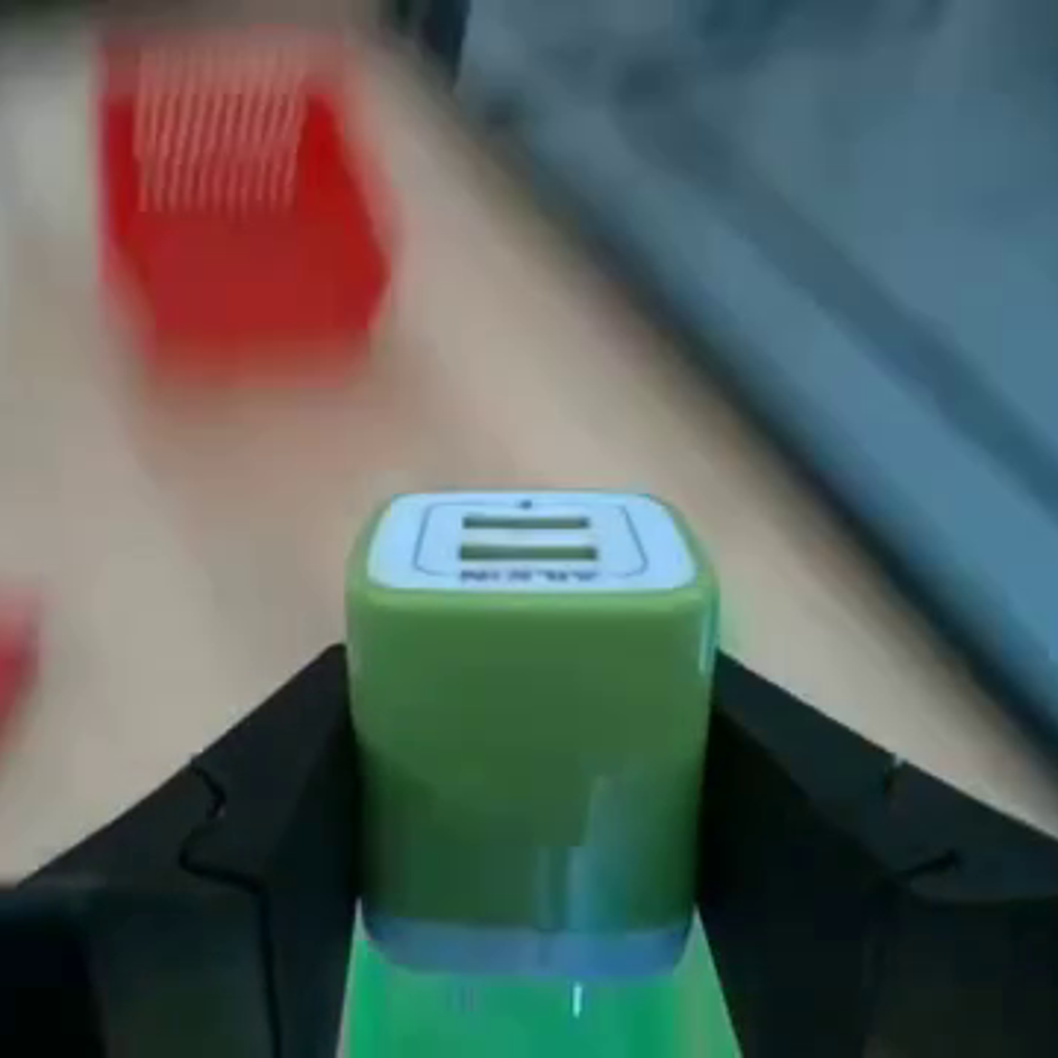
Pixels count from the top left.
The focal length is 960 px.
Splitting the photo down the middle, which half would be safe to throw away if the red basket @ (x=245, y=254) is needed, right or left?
right
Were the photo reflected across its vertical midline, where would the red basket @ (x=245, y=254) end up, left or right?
right
